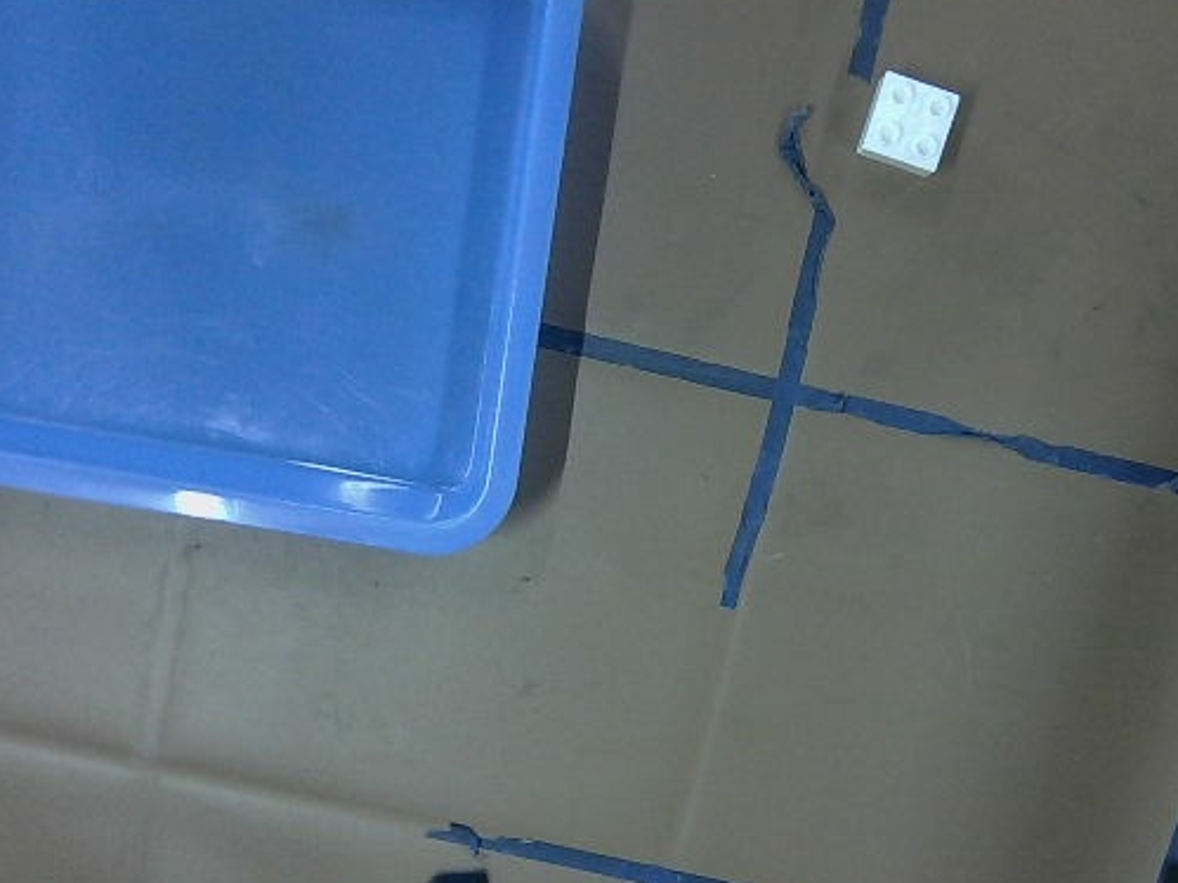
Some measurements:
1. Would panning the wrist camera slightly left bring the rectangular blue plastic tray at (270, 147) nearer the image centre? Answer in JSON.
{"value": "yes"}
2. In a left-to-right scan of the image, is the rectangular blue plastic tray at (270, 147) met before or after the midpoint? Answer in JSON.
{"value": "before"}
